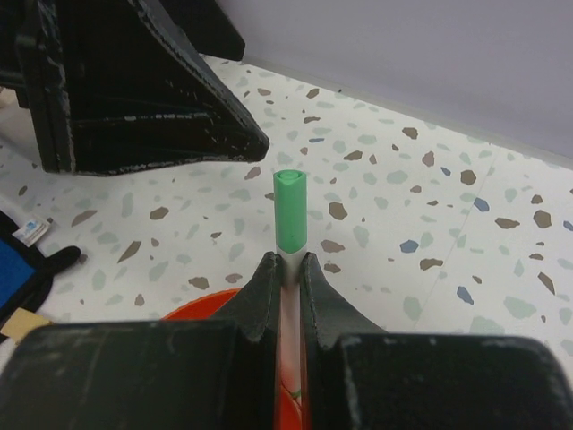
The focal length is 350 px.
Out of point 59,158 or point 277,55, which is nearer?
point 59,158

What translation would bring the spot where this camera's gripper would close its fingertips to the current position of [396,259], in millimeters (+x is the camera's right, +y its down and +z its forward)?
(87, 15, 146)

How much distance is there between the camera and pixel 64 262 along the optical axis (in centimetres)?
31.2

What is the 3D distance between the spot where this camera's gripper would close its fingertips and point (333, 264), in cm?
15.4

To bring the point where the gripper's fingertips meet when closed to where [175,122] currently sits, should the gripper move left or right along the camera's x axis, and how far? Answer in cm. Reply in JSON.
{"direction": "left", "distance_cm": 4.4}

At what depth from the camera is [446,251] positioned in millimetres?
295

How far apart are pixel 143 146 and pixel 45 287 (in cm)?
24.7

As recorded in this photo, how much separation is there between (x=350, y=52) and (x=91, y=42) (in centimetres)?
37.0

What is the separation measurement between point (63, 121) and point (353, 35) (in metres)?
0.368

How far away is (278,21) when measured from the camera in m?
0.441

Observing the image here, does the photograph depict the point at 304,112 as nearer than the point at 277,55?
Yes

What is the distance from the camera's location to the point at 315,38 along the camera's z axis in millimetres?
432

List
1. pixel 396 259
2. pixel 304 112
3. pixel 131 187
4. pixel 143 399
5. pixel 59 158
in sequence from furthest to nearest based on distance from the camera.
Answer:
pixel 304 112 > pixel 131 187 > pixel 396 259 > pixel 59 158 > pixel 143 399

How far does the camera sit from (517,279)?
27.6 cm

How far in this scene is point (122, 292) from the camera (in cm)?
30.2

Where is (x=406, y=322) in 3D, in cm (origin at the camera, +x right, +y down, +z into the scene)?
(8.5, 7.7, 26.6)

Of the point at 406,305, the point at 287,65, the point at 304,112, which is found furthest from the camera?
the point at 287,65

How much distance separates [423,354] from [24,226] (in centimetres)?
41.0

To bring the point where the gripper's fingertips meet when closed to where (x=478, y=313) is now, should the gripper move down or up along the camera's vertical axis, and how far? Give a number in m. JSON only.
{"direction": "down", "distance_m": 0.052}

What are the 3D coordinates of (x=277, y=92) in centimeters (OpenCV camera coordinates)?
(-2.0, -15.7, 43.3)

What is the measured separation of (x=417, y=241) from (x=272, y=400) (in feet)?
0.859

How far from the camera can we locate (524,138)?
361mm

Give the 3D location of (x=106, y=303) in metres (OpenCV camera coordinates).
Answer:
(-0.160, 0.071, 0.298)

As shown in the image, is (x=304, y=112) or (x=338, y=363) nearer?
(x=338, y=363)

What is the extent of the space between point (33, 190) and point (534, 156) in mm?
525

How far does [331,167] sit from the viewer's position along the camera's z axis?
35.8 centimetres

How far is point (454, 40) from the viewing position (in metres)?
0.341
